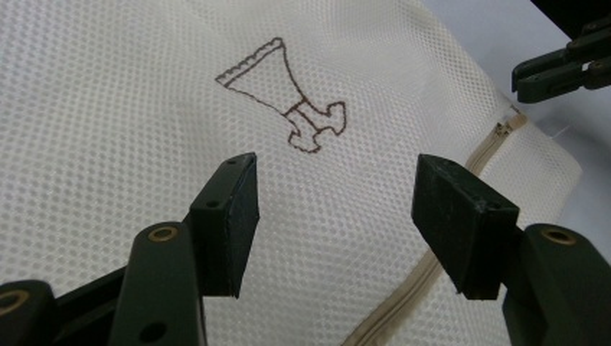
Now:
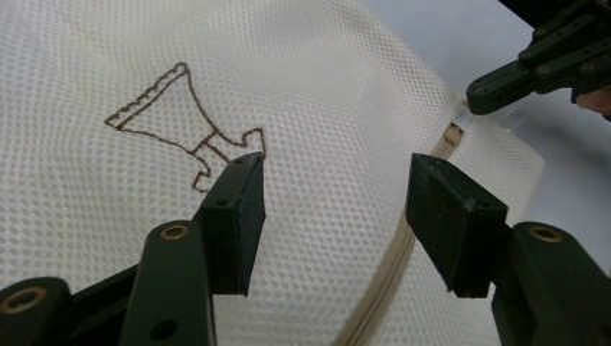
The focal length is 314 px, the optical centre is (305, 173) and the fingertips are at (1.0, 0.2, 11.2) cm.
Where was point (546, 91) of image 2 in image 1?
[597, 87]
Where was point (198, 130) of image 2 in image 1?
[289, 97]
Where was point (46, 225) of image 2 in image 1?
[165, 159]
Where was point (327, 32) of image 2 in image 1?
[393, 27]
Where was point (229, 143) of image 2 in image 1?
[316, 111]
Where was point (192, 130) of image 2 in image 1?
[284, 96]
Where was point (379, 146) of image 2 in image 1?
[438, 133]
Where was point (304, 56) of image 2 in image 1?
[375, 46]
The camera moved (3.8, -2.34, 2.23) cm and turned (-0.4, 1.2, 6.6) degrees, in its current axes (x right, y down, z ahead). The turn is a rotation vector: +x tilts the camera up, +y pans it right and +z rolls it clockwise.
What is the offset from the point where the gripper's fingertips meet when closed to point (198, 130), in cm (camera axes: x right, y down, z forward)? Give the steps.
Match in image 1: (289, 97)
Lens distortion: small
Corrected for the turn = (289, 97) rotated by (0.4, -1.2, -6.6) degrees = (274, 97)
Parallax in x = 274 - 198 = 76 px
Pixels from centre = 274 - 305 = -31 px
Depth = (focal length * move right - pixels from centre * move ahead) / parallax = (314 * 3.8 - (-31) * 2.23) / 76 = (1193.2 - (-69.13)) / 76 = 1262.33 / 76 = 16.6 cm
Right of the camera = (x - centre x) * depth / focal length = (198 - 305) * 16.6 / 314 = -5.7 cm
Down from the camera = (y - centre y) * depth / focal length = (130 - 173) * 16.6 / 314 = -2.3 cm
Offset = (right, down, depth) - fingertips = (-5.7, -2.3, 16.6) - (1.0, 0.2, 11.2) = (-6.7, -2.5, 5.4) cm
Would closing now pinch that exact spot? no
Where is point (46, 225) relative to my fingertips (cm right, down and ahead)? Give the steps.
Match in image 1: (165, 159)
Lens distortion: small
Corrected for the turn = (165, 159) rotated by (0.4, -1.2, -6.6) degrees = (156, 173)
Parallax in x = 156 - 46 = 110 px
Pixels from centre = 156 - 305 = -149 px
Depth = (focal length * move right - pixels from centre * move ahead) / parallax = (314 * 3.8 - (-149) * 2.23) / 110 = (1193.2 - (-332.27)) / 110 = 1525.47 / 110 = 13.9 cm
Right of the camera = (x - centre x) * depth / focal length = (46 - 305) * 13.9 / 314 = -11.5 cm
Down from the camera = (y - centre y) * depth / focal length = (225 - 173) * 13.9 / 314 = 2.3 cm
Offset = (right, down, depth) - fingertips = (-11.5, 2.3, 13.9) - (1.0, 0.2, 11.2) = (-12.5, 2.1, 2.7) cm
Would closing now pinch that exact spot? no
